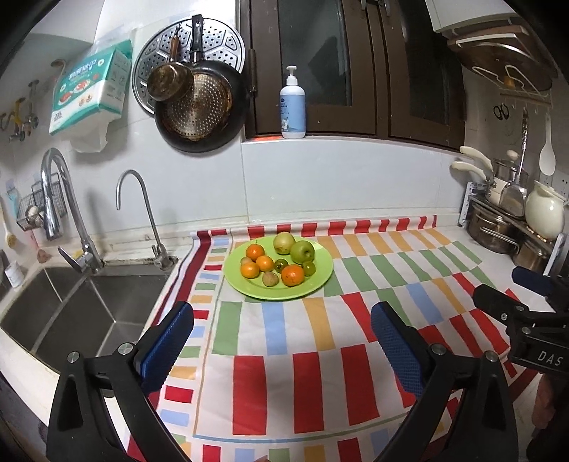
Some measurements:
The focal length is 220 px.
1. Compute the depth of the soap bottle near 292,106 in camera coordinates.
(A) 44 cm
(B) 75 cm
A
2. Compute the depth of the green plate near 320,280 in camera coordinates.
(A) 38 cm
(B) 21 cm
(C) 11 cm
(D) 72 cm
A
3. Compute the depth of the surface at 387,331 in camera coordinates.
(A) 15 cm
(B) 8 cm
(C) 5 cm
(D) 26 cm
B
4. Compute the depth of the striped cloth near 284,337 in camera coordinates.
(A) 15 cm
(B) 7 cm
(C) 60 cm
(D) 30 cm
D
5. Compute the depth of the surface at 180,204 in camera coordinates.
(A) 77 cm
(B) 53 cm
B
